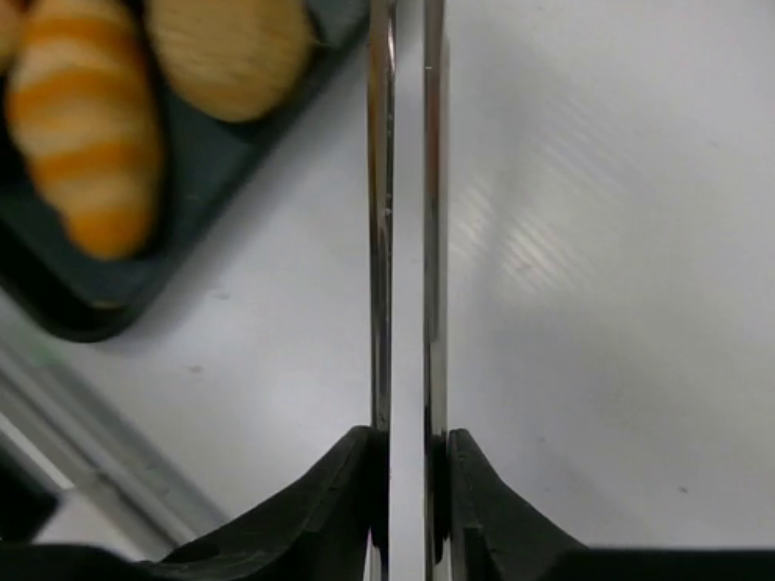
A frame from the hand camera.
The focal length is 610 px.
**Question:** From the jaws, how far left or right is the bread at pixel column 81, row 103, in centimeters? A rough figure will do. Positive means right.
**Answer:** -14

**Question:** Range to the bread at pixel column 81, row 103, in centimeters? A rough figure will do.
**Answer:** 26

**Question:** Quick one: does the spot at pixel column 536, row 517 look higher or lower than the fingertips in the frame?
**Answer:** lower

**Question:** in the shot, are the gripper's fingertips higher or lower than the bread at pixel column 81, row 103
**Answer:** lower

